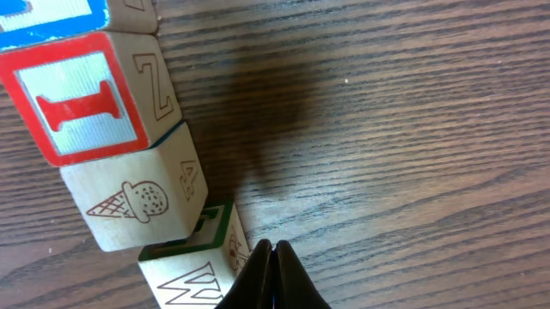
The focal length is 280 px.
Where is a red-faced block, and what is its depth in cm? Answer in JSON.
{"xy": [87, 81], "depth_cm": 6.8}
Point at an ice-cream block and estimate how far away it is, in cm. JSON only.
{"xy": [138, 190], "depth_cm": 7.9}
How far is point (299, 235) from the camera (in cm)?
12.2
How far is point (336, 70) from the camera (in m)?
0.097
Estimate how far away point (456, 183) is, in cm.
11.4
